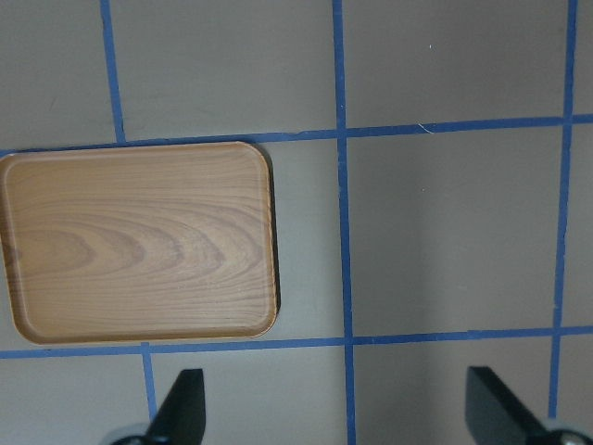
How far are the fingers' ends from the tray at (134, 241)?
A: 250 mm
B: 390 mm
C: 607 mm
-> B
